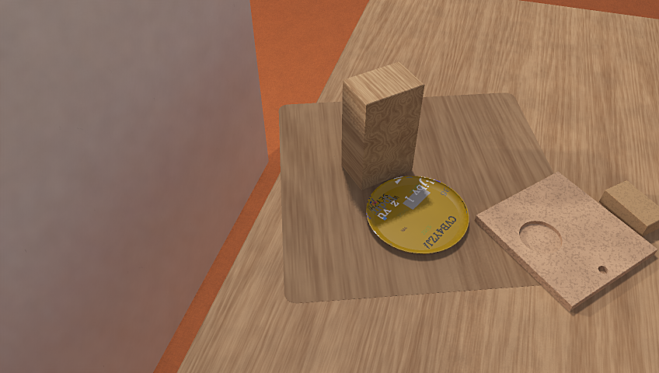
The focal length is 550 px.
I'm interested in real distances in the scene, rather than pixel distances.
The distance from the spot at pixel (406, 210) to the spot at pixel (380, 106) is 147 mm.
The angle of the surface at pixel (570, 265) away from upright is 90 degrees.
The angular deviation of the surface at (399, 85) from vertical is 90 degrees.
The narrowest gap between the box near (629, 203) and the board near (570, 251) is 7 mm.
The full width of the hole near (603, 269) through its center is 11 mm.
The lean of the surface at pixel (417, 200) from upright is 90 degrees.
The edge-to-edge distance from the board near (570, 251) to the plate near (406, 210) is 9 mm.
